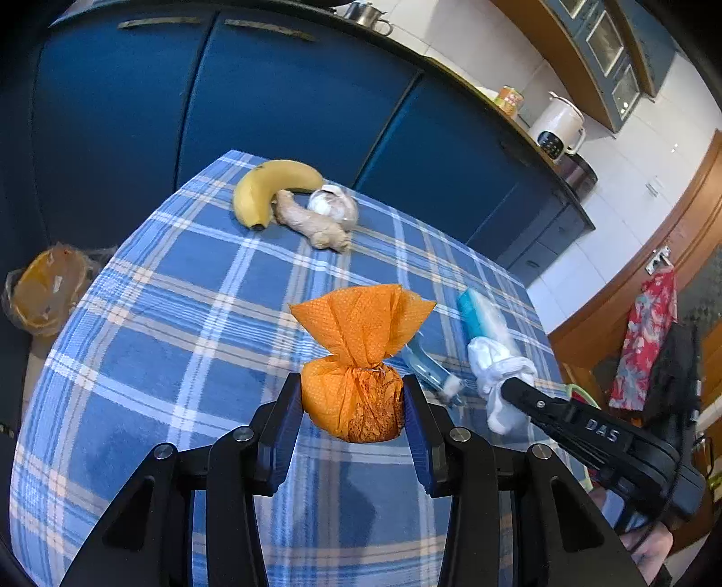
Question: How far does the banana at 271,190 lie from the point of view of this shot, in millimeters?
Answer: 249 millimeters.

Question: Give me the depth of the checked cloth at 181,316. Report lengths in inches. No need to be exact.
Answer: 6 inches.

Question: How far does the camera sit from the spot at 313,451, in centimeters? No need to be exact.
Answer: 14 centimeters.

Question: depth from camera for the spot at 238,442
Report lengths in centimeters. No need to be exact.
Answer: 7 centimeters.

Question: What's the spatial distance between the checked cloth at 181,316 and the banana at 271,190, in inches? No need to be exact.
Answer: 6 inches.

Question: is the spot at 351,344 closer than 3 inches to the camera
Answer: No.

